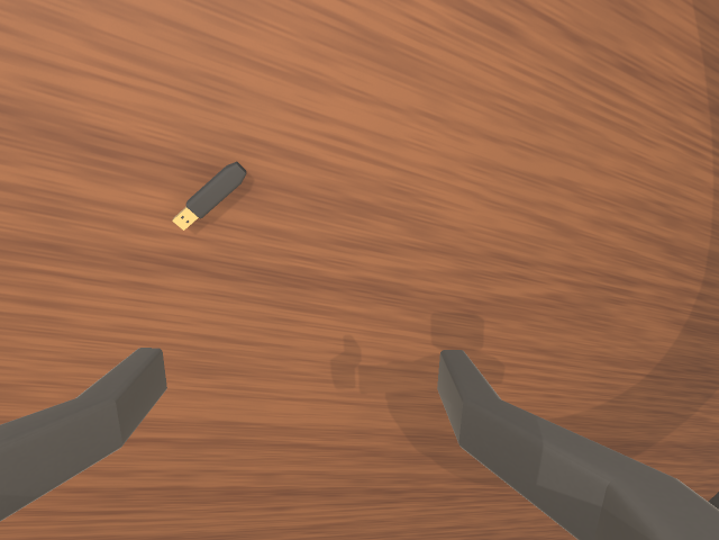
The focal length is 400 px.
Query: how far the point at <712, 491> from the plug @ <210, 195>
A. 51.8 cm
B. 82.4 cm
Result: B
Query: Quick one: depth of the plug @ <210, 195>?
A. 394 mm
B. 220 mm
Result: B
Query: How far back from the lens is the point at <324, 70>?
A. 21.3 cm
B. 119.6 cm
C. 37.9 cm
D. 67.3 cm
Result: A
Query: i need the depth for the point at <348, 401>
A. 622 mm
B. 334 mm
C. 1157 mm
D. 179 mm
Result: B
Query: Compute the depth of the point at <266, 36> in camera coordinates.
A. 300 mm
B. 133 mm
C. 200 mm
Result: C
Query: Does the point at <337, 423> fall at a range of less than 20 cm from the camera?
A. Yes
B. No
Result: B
